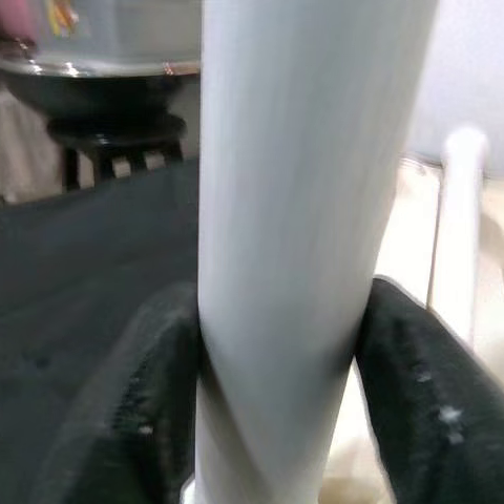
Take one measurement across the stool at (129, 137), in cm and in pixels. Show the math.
Actual size ≈ 24.3 cm
Endpoints: (61, 155), (184, 123)
Size in the image = √((184 - 61)² + (155 - 123)²) = 127 px
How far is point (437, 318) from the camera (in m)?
0.074
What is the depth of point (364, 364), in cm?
8.0
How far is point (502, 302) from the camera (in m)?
0.281
